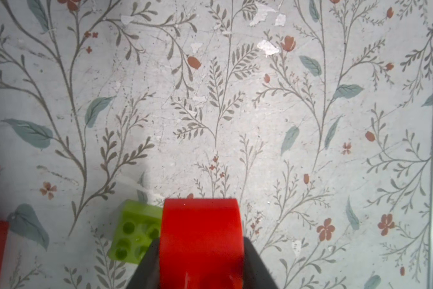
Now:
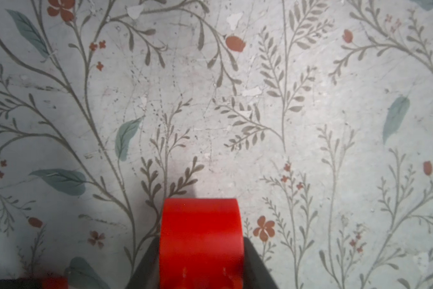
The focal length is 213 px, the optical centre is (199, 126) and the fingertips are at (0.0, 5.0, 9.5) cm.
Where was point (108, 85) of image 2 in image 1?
[92, 66]
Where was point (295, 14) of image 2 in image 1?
[236, 55]
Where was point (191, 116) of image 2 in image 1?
[152, 105]
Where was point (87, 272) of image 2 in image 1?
[31, 219]
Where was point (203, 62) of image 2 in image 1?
[169, 69]
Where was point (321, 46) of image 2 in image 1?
[250, 80]
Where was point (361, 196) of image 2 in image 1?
[262, 191]
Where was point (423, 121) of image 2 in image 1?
[306, 145]
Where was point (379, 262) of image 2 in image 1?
[269, 244]
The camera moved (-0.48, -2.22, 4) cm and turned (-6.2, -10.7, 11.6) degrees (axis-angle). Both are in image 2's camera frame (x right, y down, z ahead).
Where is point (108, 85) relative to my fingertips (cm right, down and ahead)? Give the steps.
Same point in image 1: (92, 66)
Lens distortion: small, but non-square pixels can throw off triangulation
Depth ≈ 11.7 cm
Right of the camera ≈ -5.0 cm
Down from the camera ≈ -2.1 cm
Offset = (right, down, depth) - fingertips = (-5.0, -2.1, 11.7) - (0.0, 5.0, 9.5) = (-5.0, -7.1, 2.2) cm
Between the fingers? no
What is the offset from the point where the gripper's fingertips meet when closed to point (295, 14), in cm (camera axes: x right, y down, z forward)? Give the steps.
Same point in image 1: (236, 55)
Lens distortion: small
Without the rotation = (236, 55) rotated by (6.2, 10.7, -11.6) degrees = (262, 13)
Shift in x = 262 - 295 = -33 px
Pixels from centre = 262 - 199 = 63 px
Depth = (focal length × move right - pixels from centre × move ahead) / shift = (213 × (-0.48) - 63 × 4) / (-33) = (-102.24 - 252) / (-33) = -354.24 / (-33) = 10.7 cm
Right of the camera ≈ 4.8 cm
Down from the camera ≈ -5.3 cm
Offset = (right, down, depth) - fingertips = (4.8, -5.3, 10.7) - (0.0, 5.0, 9.5) = (4.8, -10.3, 1.2) cm
Between the fingers? no
